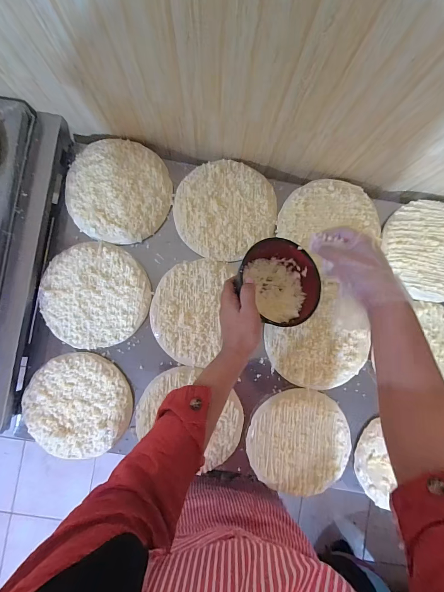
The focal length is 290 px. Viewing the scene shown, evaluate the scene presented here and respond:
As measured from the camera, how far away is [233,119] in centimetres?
48.1

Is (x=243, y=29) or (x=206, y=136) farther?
(x=206, y=136)

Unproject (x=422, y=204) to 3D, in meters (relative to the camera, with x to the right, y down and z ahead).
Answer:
(0.409, -0.186, 0.596)

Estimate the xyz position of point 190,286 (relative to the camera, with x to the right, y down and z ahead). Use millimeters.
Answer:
(-62, -18, 569)

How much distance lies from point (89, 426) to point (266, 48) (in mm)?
651

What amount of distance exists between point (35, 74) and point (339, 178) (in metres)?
0.57

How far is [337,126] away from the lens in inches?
18.20

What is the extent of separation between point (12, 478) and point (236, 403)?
1293 millimetres

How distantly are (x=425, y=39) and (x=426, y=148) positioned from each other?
21.4 centimetres

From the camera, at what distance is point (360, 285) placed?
14.93 inches

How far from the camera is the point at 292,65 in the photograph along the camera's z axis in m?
0.36

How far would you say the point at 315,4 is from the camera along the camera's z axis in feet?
0.94

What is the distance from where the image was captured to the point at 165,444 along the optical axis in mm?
351

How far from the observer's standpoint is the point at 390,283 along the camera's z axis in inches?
14.24

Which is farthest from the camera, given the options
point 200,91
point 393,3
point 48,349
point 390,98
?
point 48,349

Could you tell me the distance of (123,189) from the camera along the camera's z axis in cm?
57.4

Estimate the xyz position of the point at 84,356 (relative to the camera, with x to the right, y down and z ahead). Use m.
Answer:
(-0.262, 0.116, 0.559)

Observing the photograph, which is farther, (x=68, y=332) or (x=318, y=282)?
(x=68, y=332)

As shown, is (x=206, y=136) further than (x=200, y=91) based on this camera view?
Yes

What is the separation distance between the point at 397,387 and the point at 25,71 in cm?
70.0

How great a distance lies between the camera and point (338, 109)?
16.81 inches

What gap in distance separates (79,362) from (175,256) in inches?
10.83

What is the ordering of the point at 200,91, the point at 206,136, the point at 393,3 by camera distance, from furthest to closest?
the point at 206,136 > the point at 200,91 > the point at 393,3
